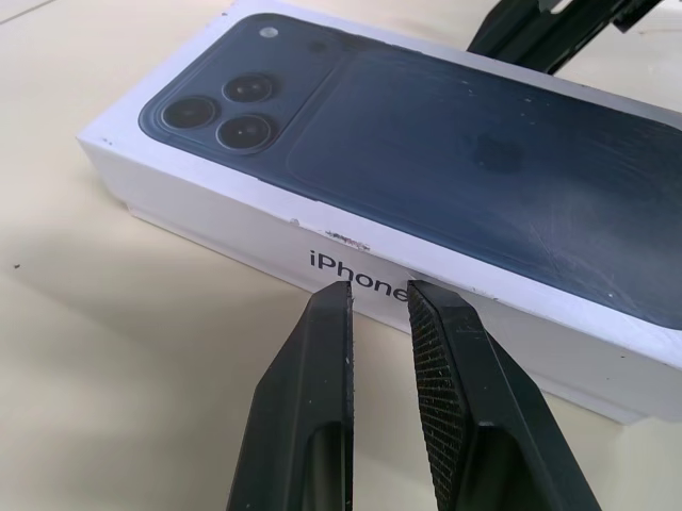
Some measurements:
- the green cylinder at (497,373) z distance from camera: no green cylinder in this image
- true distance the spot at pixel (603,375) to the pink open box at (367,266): not in this picture
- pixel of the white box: (598,389)
